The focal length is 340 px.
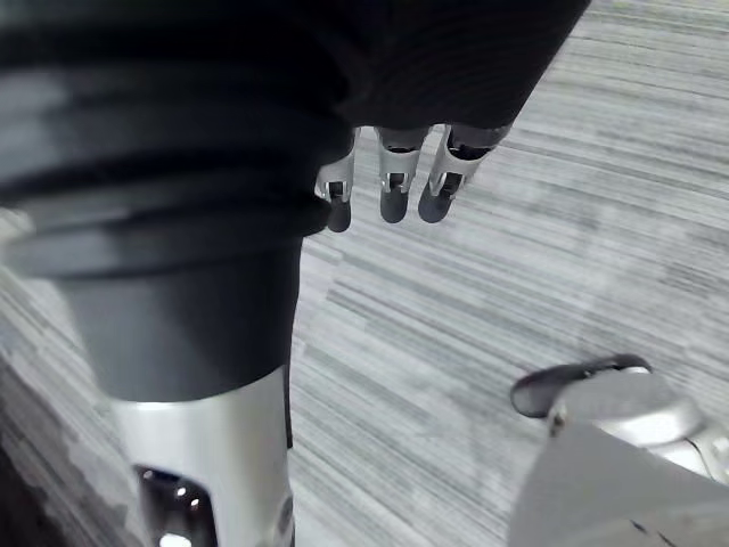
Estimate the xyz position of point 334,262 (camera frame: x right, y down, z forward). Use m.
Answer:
(-0.046, -0.050, 0.707)

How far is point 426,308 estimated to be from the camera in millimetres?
615

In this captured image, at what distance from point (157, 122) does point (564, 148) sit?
0.667 m

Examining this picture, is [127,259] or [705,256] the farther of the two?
[705,256]

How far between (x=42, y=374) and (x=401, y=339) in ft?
3.999

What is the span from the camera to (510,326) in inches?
22.04

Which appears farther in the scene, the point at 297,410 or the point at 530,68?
the point at 297,410

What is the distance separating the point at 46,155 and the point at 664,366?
66.6 centimetres

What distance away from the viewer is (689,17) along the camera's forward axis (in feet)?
1.694

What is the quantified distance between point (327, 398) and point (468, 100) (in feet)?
2.162

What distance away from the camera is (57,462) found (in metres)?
0.991

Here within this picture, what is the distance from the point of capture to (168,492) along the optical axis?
0.200ft

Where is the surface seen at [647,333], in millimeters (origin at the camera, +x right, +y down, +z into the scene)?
(424, 68, 499)

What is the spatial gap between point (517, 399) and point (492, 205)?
0.320 meters

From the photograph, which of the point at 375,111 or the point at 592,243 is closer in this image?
the point at 375,111

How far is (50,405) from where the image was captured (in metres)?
1.058

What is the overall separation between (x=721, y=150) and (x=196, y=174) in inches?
28.61

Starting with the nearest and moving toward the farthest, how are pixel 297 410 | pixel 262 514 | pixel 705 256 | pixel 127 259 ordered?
1. pixel 127 259
2. pixel 262 514
3. pixel 705 256
4. pixel 297 410

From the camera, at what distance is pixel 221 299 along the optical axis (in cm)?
5.6

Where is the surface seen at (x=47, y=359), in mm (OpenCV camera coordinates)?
(-1011, 238, 1110)

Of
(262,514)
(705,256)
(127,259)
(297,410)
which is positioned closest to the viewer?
(127,259)

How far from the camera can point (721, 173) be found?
0.483 metres

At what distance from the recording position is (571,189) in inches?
21.77
